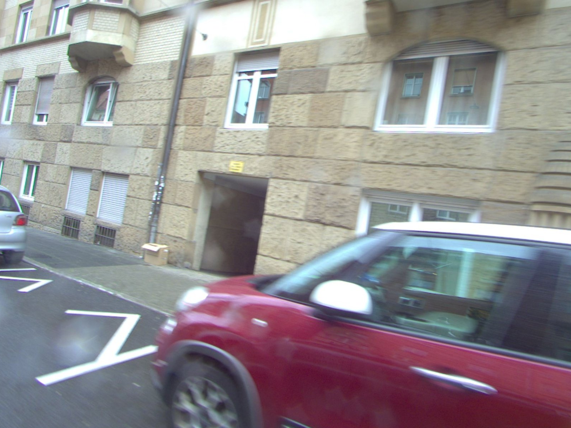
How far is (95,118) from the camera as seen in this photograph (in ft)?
39.9

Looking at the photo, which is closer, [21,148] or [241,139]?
[241,139]

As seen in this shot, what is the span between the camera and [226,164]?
831 centimetres

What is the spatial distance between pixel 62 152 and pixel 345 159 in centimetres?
1046

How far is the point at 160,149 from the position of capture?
31.6 ft

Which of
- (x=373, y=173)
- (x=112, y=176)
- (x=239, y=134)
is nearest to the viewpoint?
(x=373, y=173)

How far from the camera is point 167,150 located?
30.5 ft

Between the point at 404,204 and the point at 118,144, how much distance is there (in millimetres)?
8478

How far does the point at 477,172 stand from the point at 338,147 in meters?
2.47

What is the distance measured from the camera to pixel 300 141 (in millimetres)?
7327

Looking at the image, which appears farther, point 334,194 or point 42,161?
point 42,161

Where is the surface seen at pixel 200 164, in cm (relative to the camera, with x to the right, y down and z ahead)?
(-210, -119, 878)

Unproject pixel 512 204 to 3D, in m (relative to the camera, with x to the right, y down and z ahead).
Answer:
(3.41, -0.14, 5.26)

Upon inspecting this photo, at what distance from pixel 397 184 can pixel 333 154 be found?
55.0 inches

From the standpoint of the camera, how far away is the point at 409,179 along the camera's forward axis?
20.0 ft

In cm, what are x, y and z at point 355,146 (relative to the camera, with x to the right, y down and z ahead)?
(134, -123, 670)

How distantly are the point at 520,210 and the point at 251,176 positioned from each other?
5105 millimetres

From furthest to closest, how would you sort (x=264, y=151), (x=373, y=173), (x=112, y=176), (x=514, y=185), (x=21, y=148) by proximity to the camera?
(x=21, y=148) → (x=112, y=176) → (x=264, y=151) → (x=373, y=173) → (x=514, y=185)

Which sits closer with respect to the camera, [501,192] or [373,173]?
[501,192]

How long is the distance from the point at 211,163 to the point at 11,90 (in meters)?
12.9

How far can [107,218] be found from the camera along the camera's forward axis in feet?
35.1

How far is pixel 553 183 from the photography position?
4909 mm

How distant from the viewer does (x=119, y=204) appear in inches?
413
